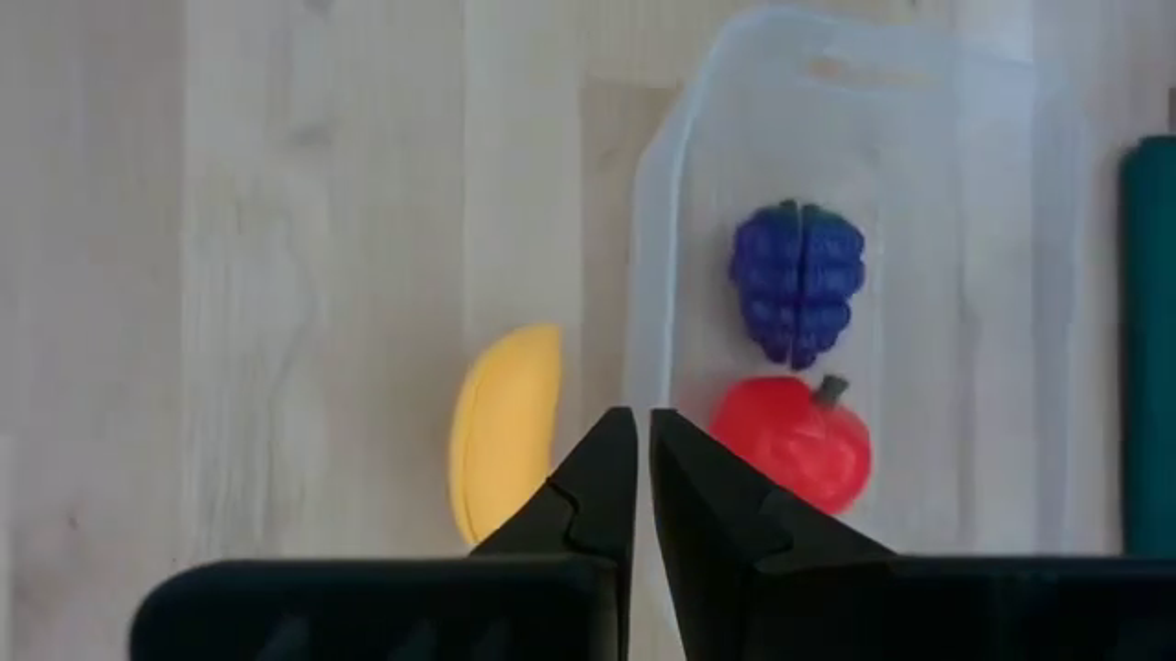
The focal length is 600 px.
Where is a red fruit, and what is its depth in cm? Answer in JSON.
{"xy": [781, 423], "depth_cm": 20.7}
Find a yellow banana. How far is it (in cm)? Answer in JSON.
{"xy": [504, 415], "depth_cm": 19.8}
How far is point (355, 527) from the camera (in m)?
0.21
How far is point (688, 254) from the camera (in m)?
0.25
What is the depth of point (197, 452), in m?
0.20
